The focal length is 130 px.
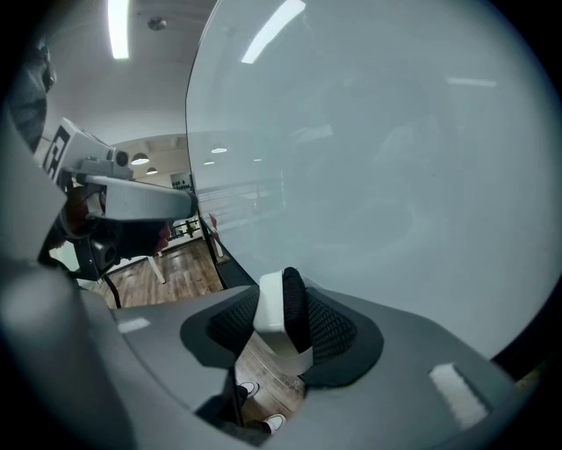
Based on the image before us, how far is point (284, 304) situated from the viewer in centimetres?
9.4

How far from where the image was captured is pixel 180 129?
2045mm

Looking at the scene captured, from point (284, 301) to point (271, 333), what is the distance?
0.028 metres

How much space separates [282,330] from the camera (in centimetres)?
8.3

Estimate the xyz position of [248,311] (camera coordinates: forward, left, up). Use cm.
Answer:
(8.8, 2.6, -6.8)

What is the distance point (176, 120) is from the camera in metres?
1.943

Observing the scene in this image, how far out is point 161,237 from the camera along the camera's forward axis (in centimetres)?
11.7

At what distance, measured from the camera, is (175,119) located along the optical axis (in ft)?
6.269

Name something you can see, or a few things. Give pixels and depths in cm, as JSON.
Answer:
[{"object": "eraser", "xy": [279, 312], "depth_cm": 9.2}]

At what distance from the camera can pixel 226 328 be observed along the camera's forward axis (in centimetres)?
6.6

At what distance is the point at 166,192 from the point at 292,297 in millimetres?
132

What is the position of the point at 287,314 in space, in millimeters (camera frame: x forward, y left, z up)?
(90, -4, -70)

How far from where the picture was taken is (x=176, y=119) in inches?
75.71
